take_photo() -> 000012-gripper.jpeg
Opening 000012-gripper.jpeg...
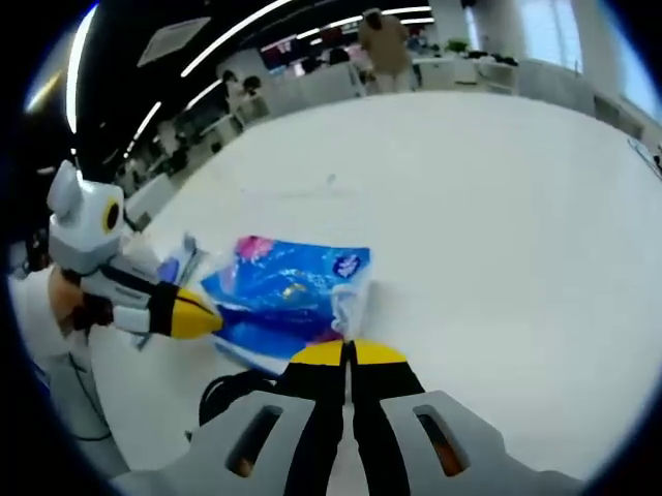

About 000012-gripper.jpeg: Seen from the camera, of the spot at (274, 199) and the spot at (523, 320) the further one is the spot at (274, 199).
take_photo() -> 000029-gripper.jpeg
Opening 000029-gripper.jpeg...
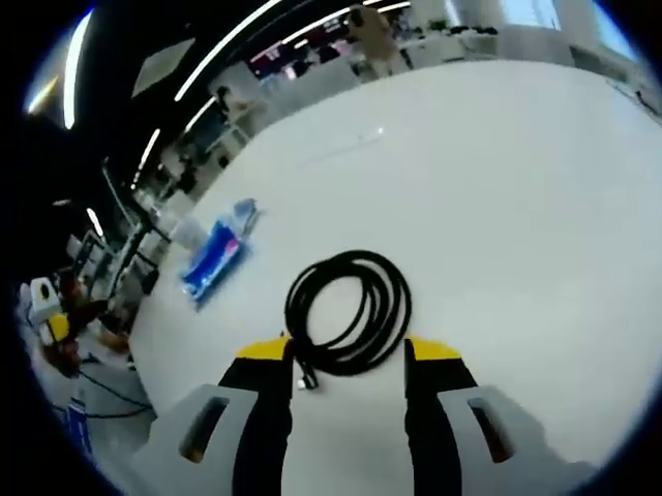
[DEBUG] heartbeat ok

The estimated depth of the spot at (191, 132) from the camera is 353.0 centimeters.
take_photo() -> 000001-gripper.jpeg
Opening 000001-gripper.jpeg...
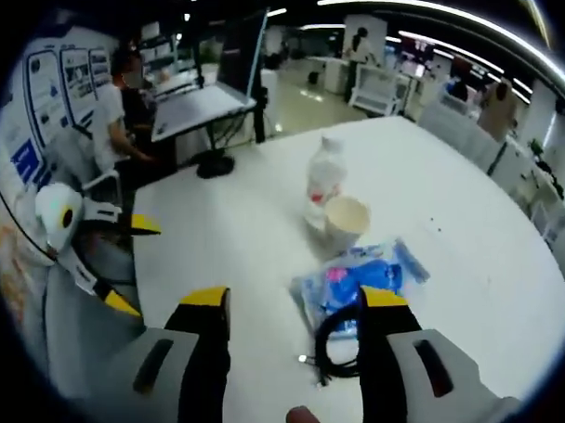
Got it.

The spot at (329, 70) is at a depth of 322.1 centimeters.
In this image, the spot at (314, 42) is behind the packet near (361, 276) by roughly 299.6 centimeters.
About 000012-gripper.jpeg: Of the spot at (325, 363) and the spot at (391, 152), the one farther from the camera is the spot at (391, 152).
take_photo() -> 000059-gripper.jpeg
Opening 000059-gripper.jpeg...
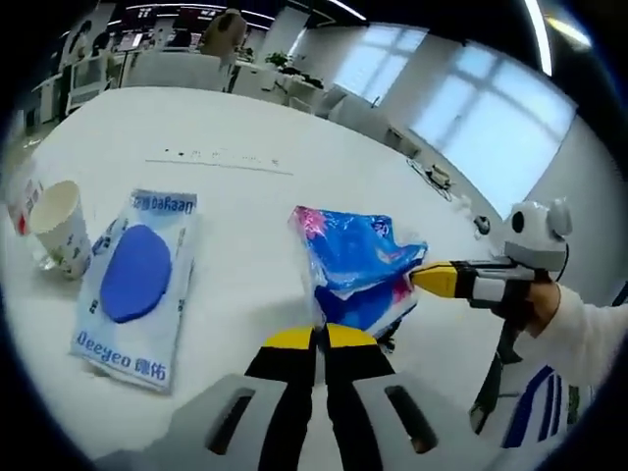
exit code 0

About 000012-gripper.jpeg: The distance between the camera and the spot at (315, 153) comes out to 40.9 centimeters.
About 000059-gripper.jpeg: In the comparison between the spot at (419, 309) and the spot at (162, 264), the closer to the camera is the spot at (162, 264).
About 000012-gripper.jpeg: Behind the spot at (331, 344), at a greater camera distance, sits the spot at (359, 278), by 4.3 centimeters.
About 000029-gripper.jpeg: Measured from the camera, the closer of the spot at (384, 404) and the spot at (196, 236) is the spot at (384, 404).
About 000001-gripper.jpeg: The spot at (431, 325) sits 21.6 centimeters from the camera.
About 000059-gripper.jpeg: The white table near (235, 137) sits 41.5 centimeters from the camera.
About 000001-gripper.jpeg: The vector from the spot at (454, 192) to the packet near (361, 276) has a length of 45.9 centimeters.
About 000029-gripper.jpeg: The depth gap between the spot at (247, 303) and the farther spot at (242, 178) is 34.3 centimeters.
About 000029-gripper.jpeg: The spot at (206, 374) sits 19.9 centimeters from the camera.
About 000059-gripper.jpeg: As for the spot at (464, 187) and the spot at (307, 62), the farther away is the spot at (307, 62).
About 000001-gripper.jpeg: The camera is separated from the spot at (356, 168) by 48.8 centimeters.
